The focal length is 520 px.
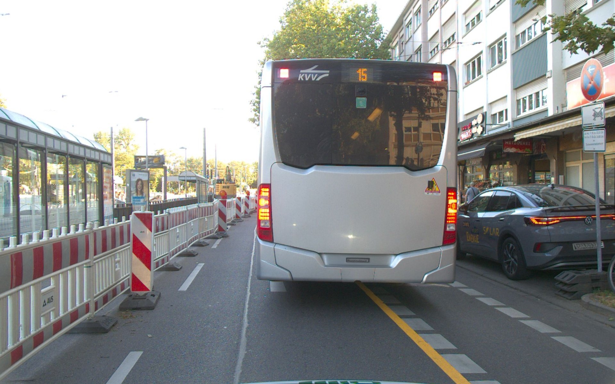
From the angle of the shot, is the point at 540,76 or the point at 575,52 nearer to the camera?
the point at 575,52

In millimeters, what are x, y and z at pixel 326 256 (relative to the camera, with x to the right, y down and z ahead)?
(172, 780, 6287)

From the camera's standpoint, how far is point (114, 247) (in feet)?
21.9

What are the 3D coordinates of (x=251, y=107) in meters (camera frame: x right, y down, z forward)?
(-5.10, -6.50, 43.38)

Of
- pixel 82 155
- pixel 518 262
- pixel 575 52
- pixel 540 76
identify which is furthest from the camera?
pixel 540 76

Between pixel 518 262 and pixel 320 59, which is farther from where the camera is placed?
pixel 518 262

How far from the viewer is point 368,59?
249 inches

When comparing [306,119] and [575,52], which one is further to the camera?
[575,52]

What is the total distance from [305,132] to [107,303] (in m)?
3.12

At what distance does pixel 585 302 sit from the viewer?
713 centimetres

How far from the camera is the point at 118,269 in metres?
6.71

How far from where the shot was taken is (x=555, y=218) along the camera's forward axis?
811 centimetres

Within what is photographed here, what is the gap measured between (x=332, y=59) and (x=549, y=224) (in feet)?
15.2

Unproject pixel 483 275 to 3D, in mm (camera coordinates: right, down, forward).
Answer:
(3232, 1565, 9783)

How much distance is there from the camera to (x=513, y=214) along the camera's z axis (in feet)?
29.9

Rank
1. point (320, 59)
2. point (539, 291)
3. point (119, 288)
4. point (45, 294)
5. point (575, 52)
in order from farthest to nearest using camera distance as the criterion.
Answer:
point (539, 291), point (575, 52), point (119, 288), point (320, 59), point (45, 294)

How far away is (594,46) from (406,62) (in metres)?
2.85

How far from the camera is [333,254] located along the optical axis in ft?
20.6

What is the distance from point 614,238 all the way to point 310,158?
5.19 meters

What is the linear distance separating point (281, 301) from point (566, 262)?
4913mm

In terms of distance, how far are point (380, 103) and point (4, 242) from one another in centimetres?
418

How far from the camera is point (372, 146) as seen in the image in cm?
628

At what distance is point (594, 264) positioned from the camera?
840cm
